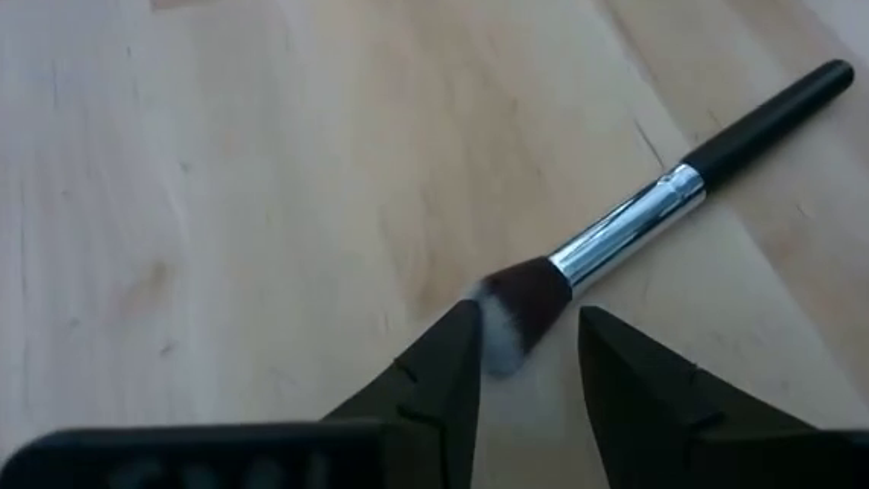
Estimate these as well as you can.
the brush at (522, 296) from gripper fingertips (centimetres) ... 0.7
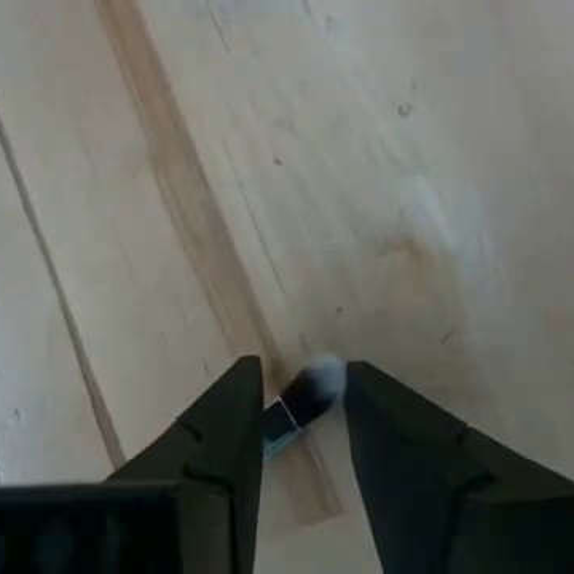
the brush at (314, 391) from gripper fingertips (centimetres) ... 0.3
